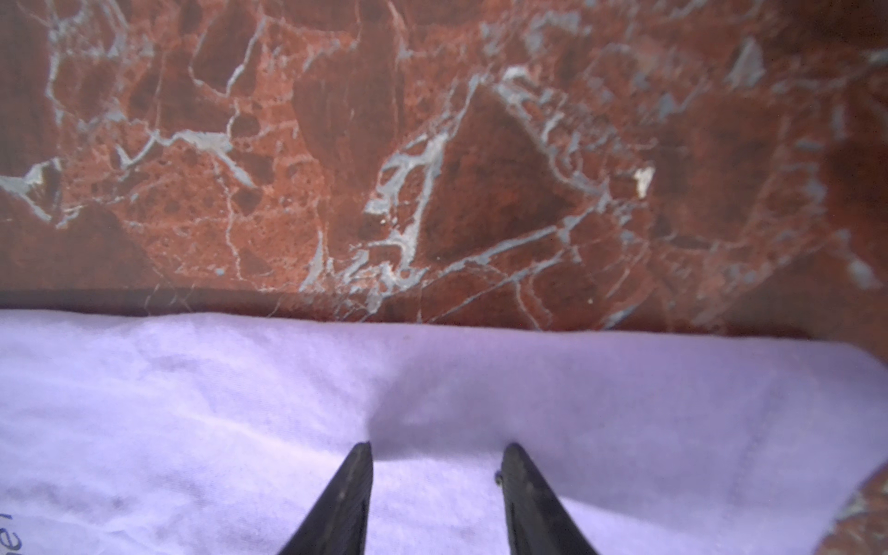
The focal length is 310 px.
Work out how far the gripper fingertips are from the cloth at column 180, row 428. [centimetres] No need to be exact. Digits only.
Answer: 9
